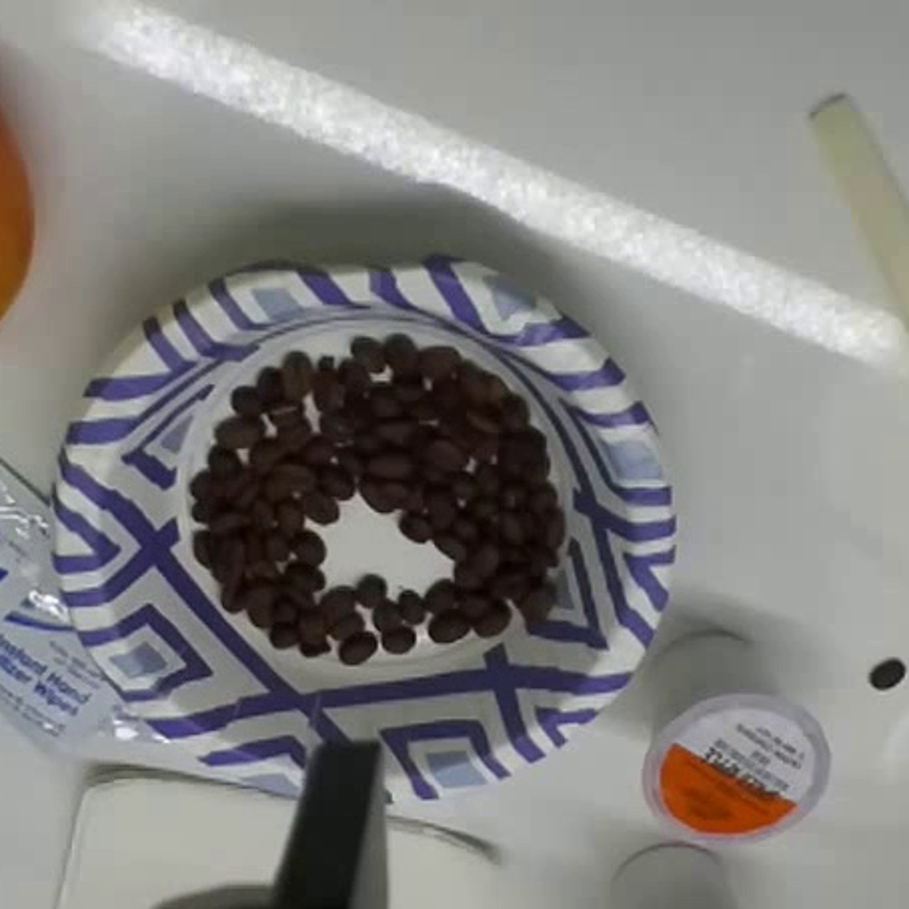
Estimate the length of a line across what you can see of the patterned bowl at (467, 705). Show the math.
Actual span: about 14.8 cm
Edge pixels: (57, 529), (675, 529)
Span in pixels = 675 - 57 = 618 px
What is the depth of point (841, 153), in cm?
34.7
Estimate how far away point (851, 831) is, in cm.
45.2
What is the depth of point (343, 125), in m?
0.338
